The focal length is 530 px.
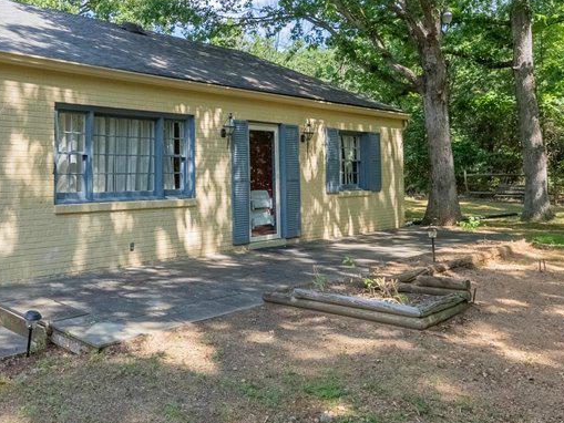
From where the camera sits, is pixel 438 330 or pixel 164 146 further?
pixel 164 146

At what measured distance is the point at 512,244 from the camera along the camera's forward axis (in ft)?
35.3

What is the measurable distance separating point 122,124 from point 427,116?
8.46m

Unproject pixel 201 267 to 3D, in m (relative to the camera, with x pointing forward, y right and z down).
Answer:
(7.94, -1.26, 0.80)

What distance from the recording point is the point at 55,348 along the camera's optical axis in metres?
4.70

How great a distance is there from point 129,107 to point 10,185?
217 cm

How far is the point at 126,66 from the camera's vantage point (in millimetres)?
7270

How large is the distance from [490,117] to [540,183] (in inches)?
434

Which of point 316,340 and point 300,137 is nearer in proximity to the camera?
point 316,340

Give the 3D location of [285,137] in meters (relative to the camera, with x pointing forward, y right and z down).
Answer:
(10.62, -0.03, -1.49)

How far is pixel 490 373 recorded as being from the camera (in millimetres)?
4615

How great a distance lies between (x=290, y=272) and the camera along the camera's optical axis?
7.78 m

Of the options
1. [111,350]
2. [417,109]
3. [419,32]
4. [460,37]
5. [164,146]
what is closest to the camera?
[111,350]

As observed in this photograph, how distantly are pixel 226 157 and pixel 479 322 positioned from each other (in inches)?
185

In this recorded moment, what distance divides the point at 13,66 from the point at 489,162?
23.7 meters

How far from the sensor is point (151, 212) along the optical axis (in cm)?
788

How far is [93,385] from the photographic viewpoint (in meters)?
3.84

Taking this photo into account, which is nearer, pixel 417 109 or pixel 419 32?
pixel 419 32

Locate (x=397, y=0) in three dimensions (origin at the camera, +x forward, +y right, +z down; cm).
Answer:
(1280, 253, -497)

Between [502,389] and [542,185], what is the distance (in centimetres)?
1272

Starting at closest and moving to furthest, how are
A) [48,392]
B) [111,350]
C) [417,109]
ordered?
[48,392] → [111,350] → [417,109]

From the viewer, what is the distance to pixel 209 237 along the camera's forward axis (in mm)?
8967

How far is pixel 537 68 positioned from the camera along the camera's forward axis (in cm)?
2137
